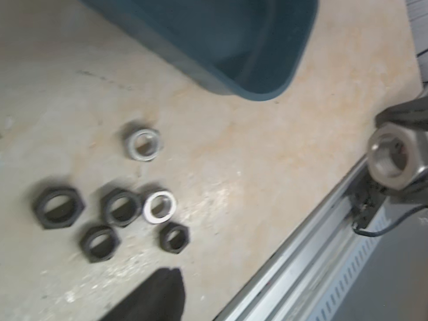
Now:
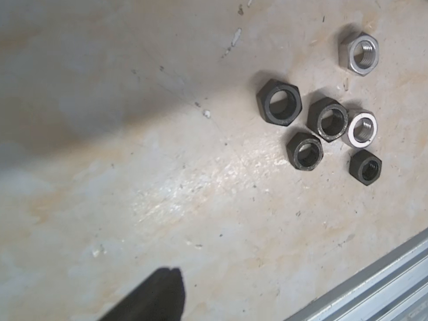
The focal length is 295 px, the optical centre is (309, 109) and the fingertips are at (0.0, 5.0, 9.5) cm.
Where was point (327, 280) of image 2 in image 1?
out of view
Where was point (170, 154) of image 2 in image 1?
out of view
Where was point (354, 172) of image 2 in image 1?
[163, 246]
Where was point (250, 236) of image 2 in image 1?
out of view
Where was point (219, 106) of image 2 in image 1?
out of view
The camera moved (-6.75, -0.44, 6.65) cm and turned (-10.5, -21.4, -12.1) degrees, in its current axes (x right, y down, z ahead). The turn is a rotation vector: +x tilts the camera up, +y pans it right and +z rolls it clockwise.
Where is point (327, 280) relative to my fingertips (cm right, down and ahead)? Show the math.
Same point in image 1: out of view, so can't triangulate
Estimated depth ~ 22.9 cm
Right of the camera ~ 1.4 cm
Down from the camera ~ 12.4 cm
Offset = (right, down, depth) - fingertips = (1.4, 12.4, 22.9) - (0.0, 5.0, 9.5) = (1.4, 7.4, 13.4) cm
Would closing now pinch that exact spot? no
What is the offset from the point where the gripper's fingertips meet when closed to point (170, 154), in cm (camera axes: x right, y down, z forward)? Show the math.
Same point in image 1: out of view, so can't triangulate
Estimated depth ~ 16.0 cm
Right of the camera ~ -7.6 cm
Down from the camera ~ 2.3 cm
Offset = (right, down, depth) - fingertips = (-7.6, 2.3, 16.0) - (0.0, 5.0, 9.5) = (-7.6, -2.7, 6.5) cm
Would closing now pinch that exact spot? no
